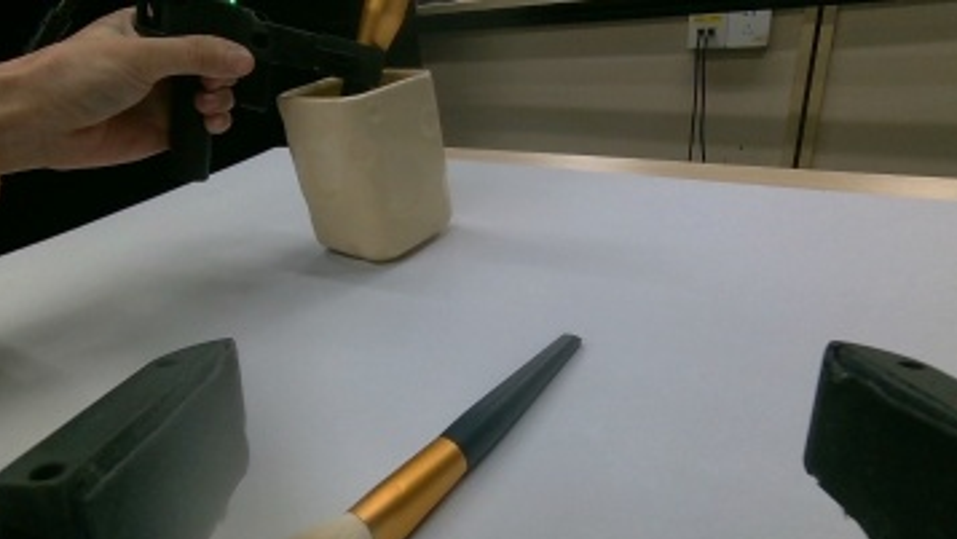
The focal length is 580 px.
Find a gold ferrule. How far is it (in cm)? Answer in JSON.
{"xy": [411, 492], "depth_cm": 19.9}
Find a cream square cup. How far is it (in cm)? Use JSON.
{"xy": [365, 143], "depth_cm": 34.5}
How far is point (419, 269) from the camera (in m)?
0.376
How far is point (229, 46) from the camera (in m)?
0.315
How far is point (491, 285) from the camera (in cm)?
34.7
